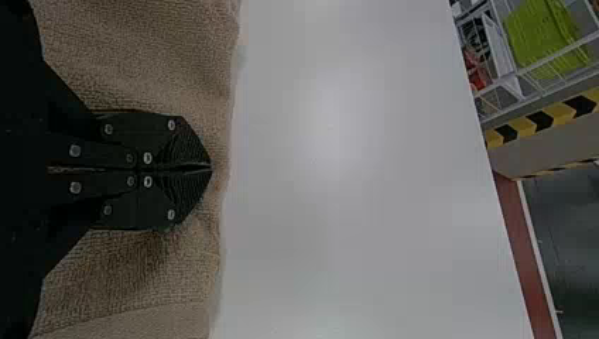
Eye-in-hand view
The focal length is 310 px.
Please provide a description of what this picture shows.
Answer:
A black gripper is positioned above a brown textured cloth lying beside a plain white surface, with a white wire container and a black-and-yellow striped edge visible in the upper right.
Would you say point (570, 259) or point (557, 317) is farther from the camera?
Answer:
Point (570, 259) is further away.
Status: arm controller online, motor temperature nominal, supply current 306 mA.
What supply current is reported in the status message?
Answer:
306 mA
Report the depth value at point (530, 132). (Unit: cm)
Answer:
Its depth is about 190 cm.
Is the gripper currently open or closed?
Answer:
The gripper is closed.
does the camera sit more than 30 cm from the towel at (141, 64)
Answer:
nope
